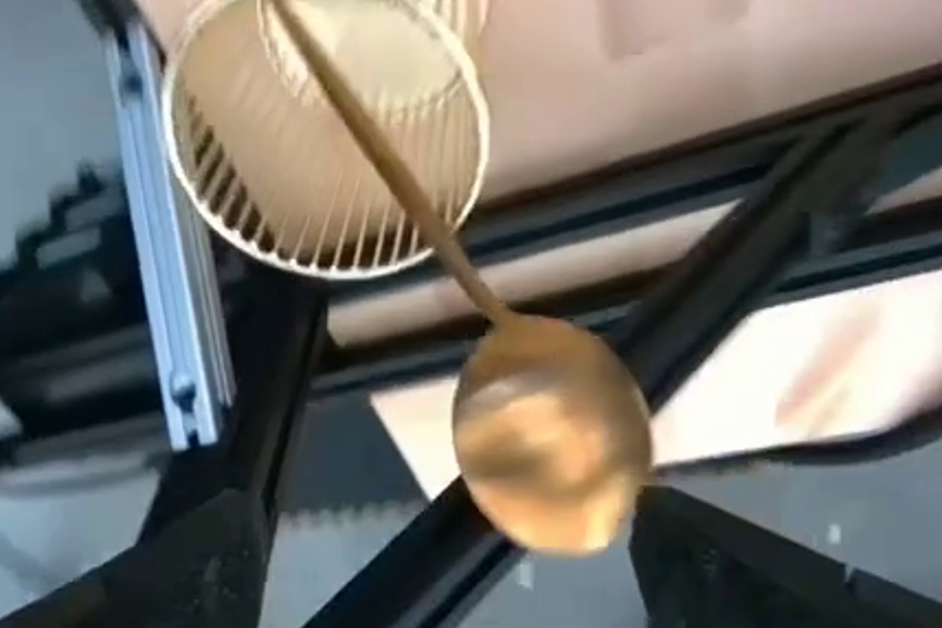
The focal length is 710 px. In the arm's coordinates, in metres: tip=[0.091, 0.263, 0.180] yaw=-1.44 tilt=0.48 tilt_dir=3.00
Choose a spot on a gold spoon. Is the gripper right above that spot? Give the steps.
Gold spoon: at (552, 420)
Spot straight below the gripper: (502, 26)
Offset right in the picture ≈ 0.017 m
Offset up in the picture ≈ -0.015 m
Picture right, in the arm's axes = (cos(yaw), sin(yaw)) = (cos(-1.44), sin(-1.44)) = (0.130, -0.991)
Picture up, in the arm's axes = (-sin(yaw), cos(yaw)) = (0.991, 0.130)
Move = offset right × picture right + offset up × picture up = 0.017 × (0.130, -0.991) + (-0.015) × (0.991, 0.130) = (-0.013, -0.019) m
Target = tip + move = (0.091, 0.263) + (-0.013, -0.019) = (0.078, 0.244) m
Length of the move = √((-0.013)² + (-0.019)²) = 0.023 m
Lined up (within 0.02 m)? 0.023 ≥ 0.02, so no
